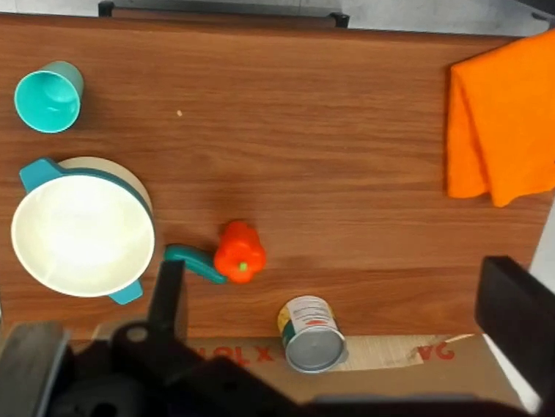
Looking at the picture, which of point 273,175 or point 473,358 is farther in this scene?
point 473,358

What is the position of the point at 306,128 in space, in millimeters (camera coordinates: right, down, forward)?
(27, -76, 521)

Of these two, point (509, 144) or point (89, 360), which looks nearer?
point (89, 360)

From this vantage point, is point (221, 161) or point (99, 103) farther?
point (221, 161)

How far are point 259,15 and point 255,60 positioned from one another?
0.681 metres

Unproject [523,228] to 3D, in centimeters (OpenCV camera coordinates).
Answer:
(26.9, 2.2, 61.1)

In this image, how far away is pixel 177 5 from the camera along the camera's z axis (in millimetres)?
1111

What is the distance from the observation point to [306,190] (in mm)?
551

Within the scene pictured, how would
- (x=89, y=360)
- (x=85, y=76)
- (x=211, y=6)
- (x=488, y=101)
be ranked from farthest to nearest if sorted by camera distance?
(x=211, y=6), (x=488, y=101), (x=85, y=76), (x=89, y=360)

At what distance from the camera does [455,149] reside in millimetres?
535

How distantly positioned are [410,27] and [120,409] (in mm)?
1223

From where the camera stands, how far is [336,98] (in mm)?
512

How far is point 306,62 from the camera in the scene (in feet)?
1.612

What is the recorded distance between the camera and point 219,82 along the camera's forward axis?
19.13 inches

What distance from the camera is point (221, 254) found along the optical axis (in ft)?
1.689

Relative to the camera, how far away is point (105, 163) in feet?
1.583

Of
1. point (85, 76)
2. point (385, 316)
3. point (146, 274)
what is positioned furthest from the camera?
point (385, 316)

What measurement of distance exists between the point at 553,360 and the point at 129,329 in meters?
0.097

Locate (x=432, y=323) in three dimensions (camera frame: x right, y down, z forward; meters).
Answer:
(0.183, 0.136, 0.651)

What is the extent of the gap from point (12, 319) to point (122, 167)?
0.221 m

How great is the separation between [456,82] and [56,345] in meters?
0.474

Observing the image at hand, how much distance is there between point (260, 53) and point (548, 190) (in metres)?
0.321

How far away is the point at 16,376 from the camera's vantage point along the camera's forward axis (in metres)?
0.094
